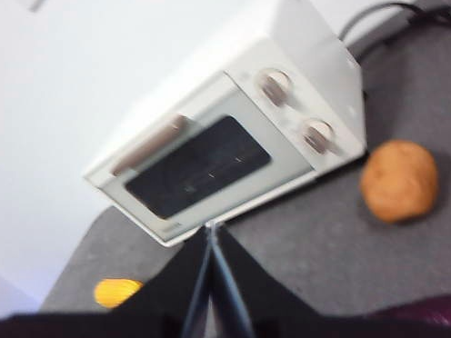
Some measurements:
Compared with the jaws, the orange-brown potato is off to the right.
Along the camera's viewing axis, the orange-brown potato is 36.5 centimetres out.
